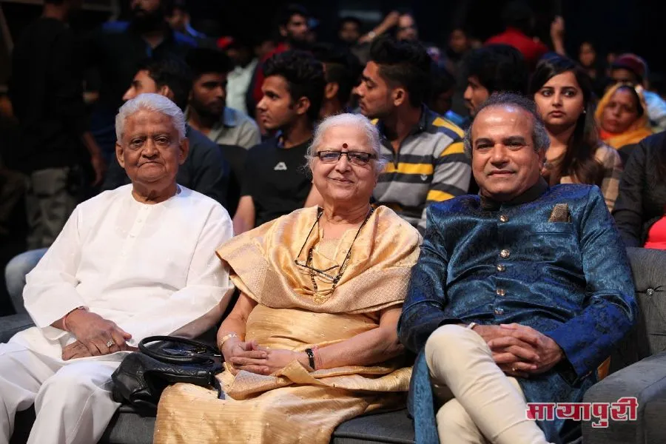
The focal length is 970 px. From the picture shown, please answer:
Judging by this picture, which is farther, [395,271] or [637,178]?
[637,178]

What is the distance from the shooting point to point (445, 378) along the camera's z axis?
283cm

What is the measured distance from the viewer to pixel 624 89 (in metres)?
5.85

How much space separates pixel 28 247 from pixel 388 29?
4602 millimetres

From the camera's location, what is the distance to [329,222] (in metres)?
3.60

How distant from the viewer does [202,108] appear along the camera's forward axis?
5.40m

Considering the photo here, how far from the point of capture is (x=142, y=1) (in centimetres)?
585

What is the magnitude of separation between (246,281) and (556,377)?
3.89ft

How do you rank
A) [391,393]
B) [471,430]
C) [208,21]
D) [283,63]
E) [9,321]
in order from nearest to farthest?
[471,430] → [391,393] → [9,321] → [283,63] → [208,21]

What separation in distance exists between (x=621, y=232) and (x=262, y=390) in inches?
66.3

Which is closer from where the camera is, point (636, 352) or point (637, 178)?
point (636, 352)

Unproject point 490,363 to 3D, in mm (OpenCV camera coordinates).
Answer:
(449, 404, 2766)

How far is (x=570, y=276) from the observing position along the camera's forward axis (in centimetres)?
310

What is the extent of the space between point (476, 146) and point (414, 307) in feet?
1.93

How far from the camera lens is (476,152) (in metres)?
3.25

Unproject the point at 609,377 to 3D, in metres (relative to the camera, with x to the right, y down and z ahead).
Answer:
(0.80, 0.45, 2.80)

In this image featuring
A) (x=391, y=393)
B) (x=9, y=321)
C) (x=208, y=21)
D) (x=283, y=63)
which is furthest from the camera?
(x=208, y=21)

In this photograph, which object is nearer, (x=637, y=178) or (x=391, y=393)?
(x=391, y=393)

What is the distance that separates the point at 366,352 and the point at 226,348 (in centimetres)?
50

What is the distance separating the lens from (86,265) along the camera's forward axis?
3791mm

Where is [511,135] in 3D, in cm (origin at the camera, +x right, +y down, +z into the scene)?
(59, -28, 318)

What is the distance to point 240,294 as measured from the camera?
142 inches

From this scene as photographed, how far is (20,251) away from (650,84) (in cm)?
588
